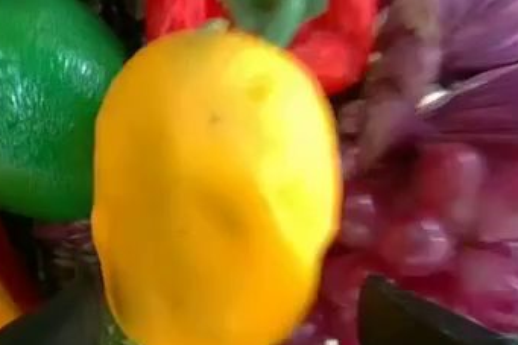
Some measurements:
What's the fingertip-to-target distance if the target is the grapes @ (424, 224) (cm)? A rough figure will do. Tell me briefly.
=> 5 centimeters away.
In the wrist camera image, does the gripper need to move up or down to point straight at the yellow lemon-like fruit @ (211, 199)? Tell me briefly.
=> Looks like up.
